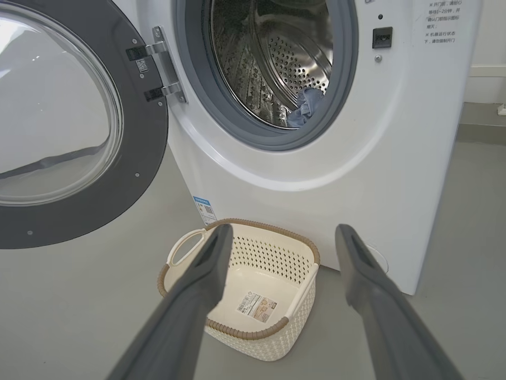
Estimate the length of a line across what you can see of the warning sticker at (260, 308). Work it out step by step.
Actual size ≈ 6.8 cm
Edge pixels: (242, 300), (271, 313)
Apparent size = √((271 − 242)² + (313 − 300)²) = 32 px
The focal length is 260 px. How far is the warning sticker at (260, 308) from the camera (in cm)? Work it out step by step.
Distance from the camera = focal length × actual size / apparent size = 260 × 6.8 / 32 = 55.2 cm
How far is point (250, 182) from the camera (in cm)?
52.6
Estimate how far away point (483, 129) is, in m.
0.864
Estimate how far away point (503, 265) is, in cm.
50.8
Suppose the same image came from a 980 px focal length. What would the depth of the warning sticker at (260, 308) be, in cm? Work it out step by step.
Distance from the camera = focal length × actual size / apparent size = 980 × 6.8 / 32 = 208.2 cm
